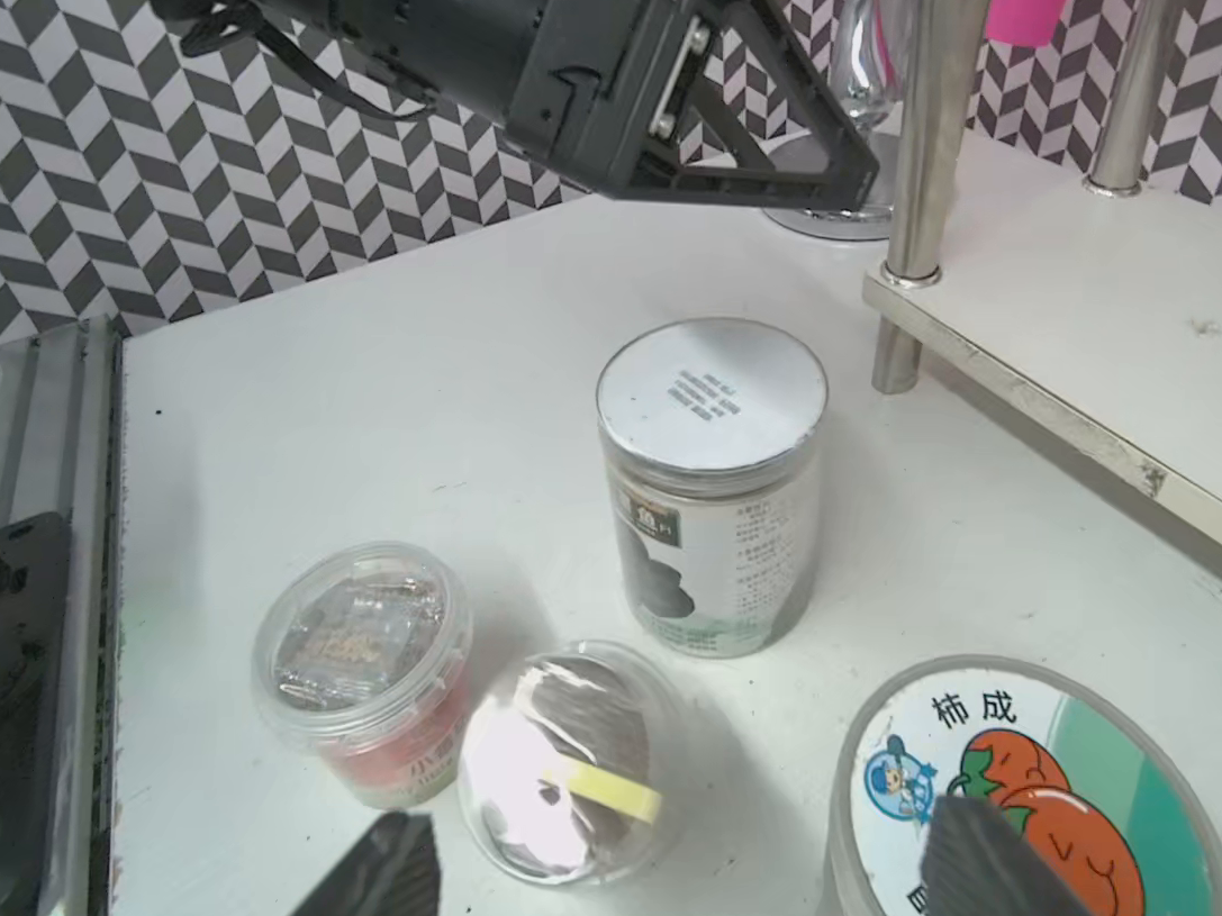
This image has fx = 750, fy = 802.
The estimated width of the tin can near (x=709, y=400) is 73 mm.
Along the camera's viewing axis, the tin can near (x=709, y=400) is 260 mm out.
